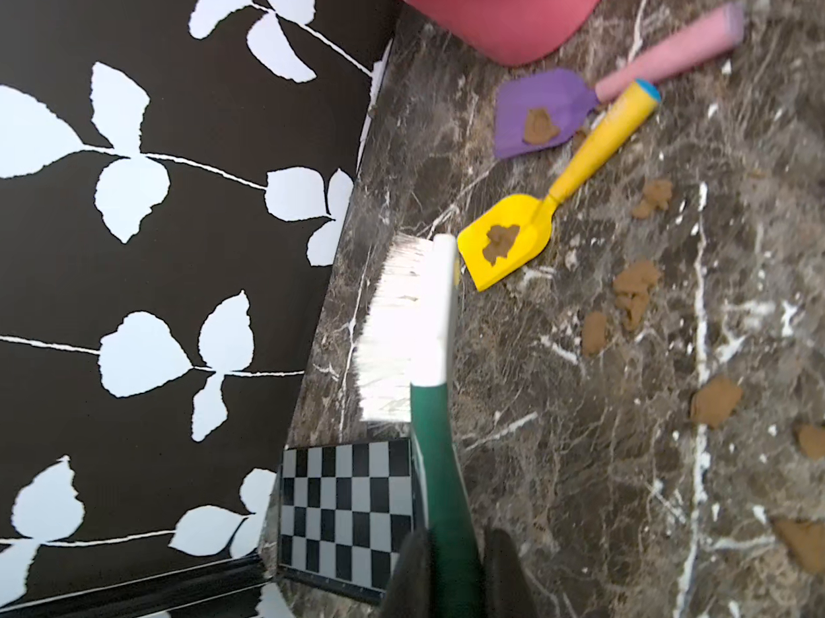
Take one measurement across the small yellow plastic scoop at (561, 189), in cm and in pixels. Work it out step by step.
Physical size ~ 19.5 cm
Edges: (468, 270), (656, 107)
Apparent size = sqrt((656 - 468)**2 + (270 - 107)**2) = 249 px
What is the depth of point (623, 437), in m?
0.316
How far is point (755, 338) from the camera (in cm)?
27.0
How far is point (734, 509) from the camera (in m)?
0.264
